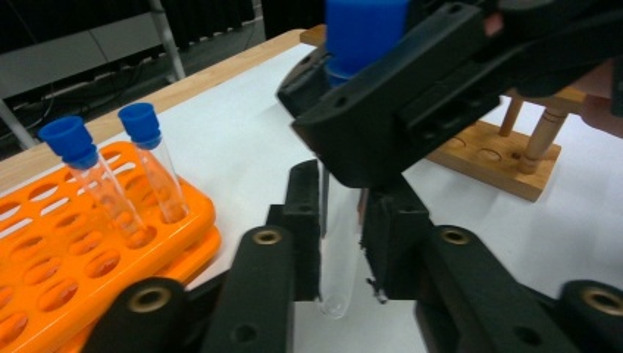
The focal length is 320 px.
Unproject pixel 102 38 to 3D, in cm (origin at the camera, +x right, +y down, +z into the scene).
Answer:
(-94.7, -62.4, 143.0)

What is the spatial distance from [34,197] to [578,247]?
37.7 centimetres

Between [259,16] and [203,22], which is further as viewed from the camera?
[259,16]

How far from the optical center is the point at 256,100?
0.388m

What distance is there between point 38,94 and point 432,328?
220.2 centimetres

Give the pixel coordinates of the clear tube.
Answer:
(338,249)

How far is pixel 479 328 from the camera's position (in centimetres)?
4.8

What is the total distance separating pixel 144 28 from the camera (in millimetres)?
1549

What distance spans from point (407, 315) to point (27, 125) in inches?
77.78

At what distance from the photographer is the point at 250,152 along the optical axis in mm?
314

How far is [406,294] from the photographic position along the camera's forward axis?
0.081 meters

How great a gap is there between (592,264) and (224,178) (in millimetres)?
281

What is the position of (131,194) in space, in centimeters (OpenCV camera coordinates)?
(-11.9, 1.2, 21.1)

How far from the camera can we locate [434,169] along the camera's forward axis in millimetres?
282

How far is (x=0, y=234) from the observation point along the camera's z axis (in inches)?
7.92

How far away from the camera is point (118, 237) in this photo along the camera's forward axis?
0.184m

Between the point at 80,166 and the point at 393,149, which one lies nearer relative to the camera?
the point at 393,149

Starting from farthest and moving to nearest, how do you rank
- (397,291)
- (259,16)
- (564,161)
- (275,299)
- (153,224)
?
(259,16) > (564,161) > (153,224) > (397,291) > (275,299)

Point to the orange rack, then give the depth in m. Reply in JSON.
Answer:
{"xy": [88, 258], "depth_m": 0.174}
